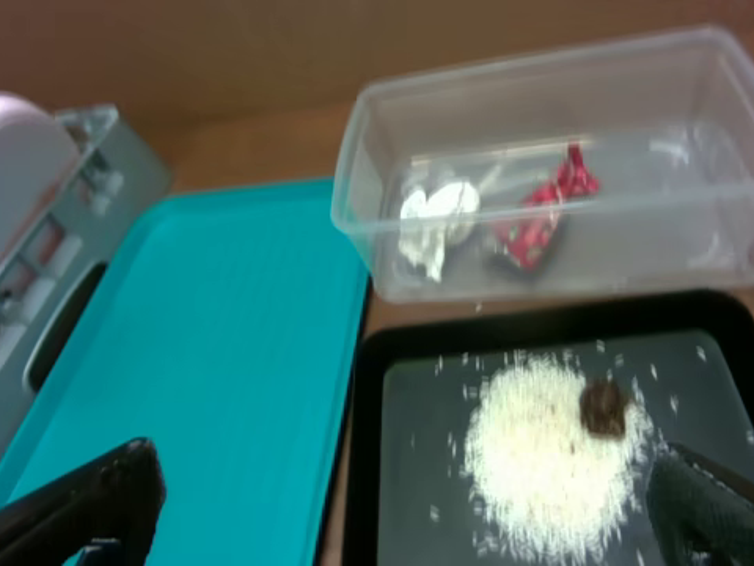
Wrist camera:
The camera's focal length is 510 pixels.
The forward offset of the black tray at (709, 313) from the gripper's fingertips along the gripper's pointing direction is 24.3 cm.
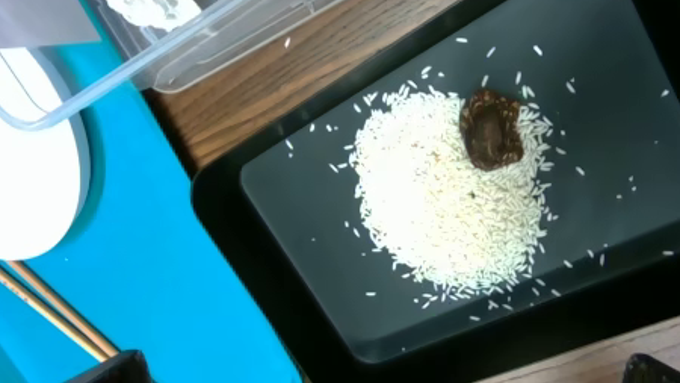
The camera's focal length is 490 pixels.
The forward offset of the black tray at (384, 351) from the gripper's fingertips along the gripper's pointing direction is 19.5 cm.
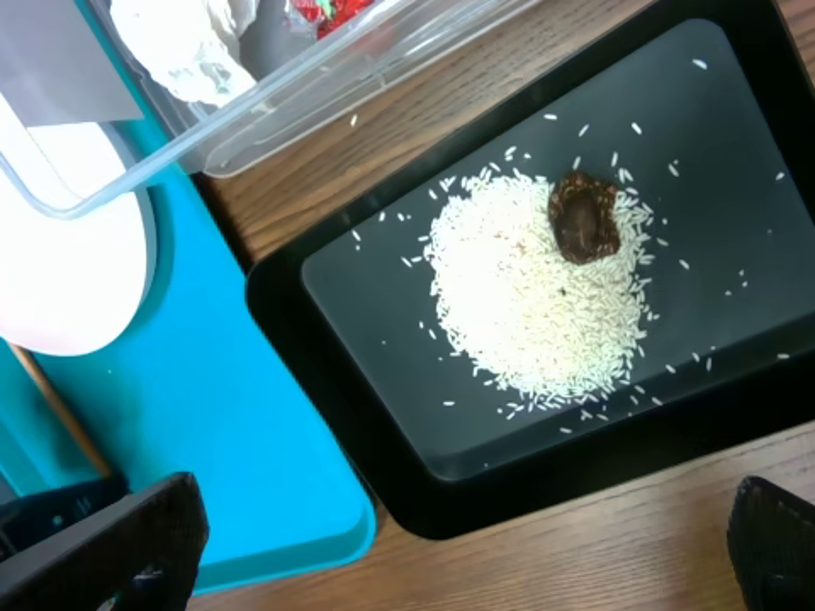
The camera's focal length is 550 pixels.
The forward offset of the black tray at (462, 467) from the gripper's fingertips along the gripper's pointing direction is 19.7 cm.
